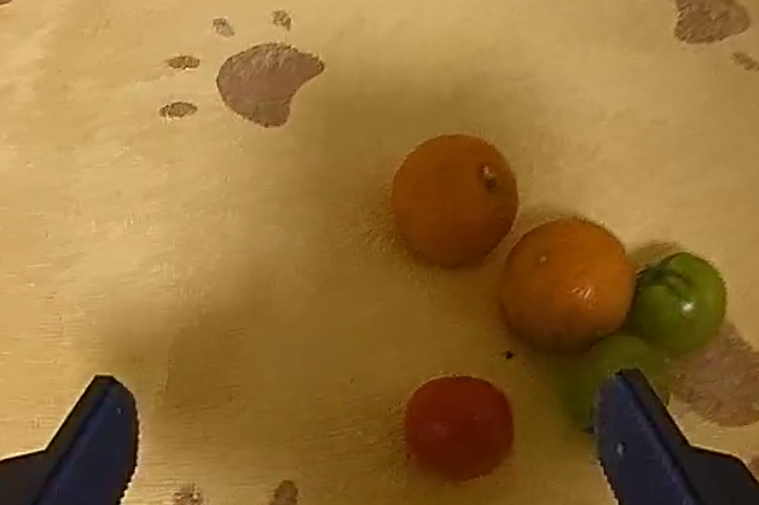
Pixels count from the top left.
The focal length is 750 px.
### how wide is the small red fruit at column 458, row 427, more than 1 centimetre? (yes/no)
Yes

### dist the green fruit at column 679, row 296 to the small red fruit at column 458, row 427?
~7.3 centimetres

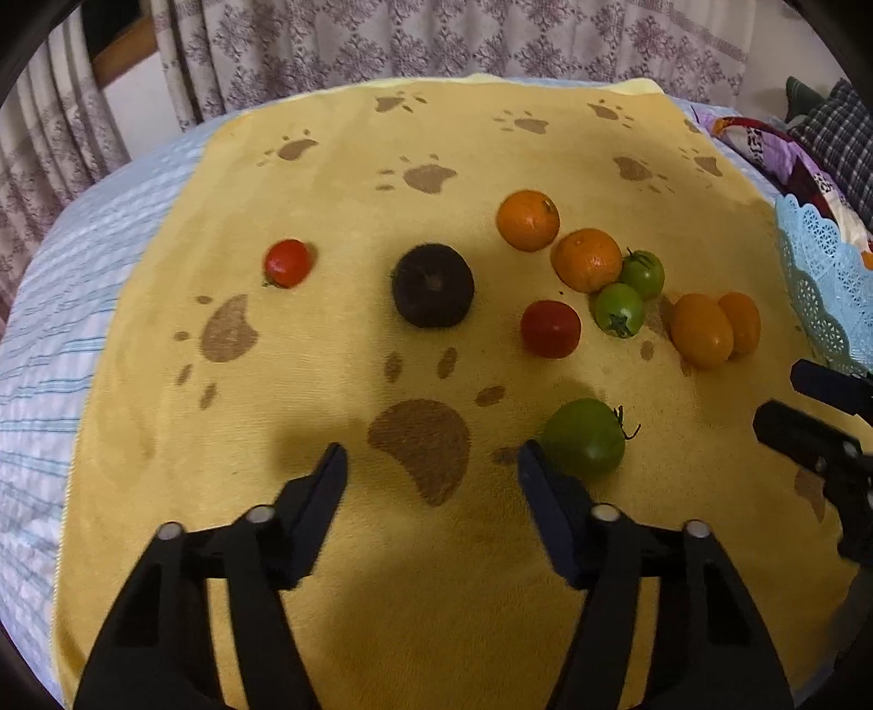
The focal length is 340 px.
### how wide is the dark round fruit at column 431, row 282, more than 2 centimetres? (yes/no)
Yes

### dist the red tomato at column 286, row 262 to the yellow paw-print cloth at column 435, row 600?
~17.0 centimetres

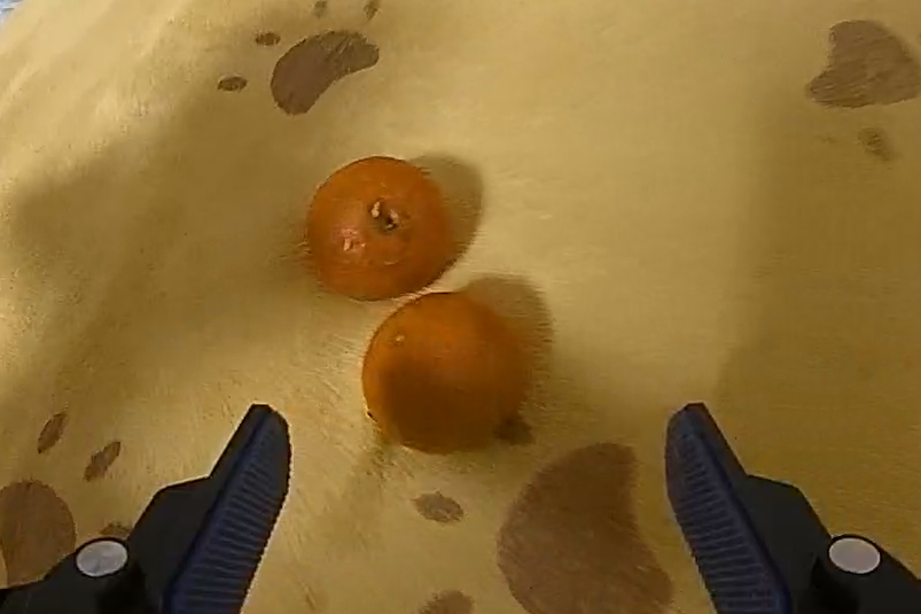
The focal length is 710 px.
### how wide is the orange at column 443, row 370, more than 1.8 centimetres? (yes/no)
Yes

### dist the yellow paw-print blanket at column 889, row 131 to the orange at column 443, row 370?
~14.2 centimetres

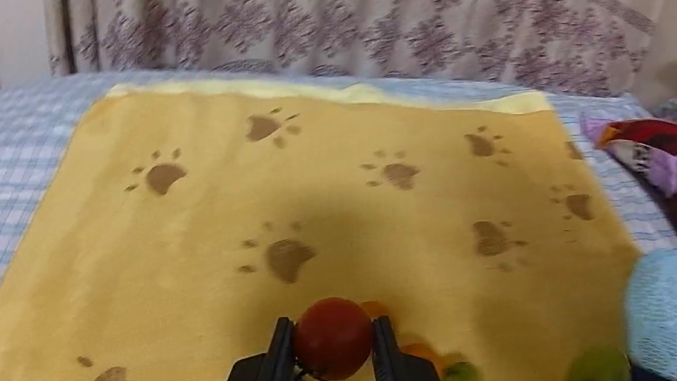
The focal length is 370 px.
### how wide is the red tomato at column 332, row 334, more than 4.4 centimetres? (yes/no)
No

### dist the red tomato at column 332, row 334 to the yellow paw-print cloth at column 197, row 214?
~23.8 centimetres

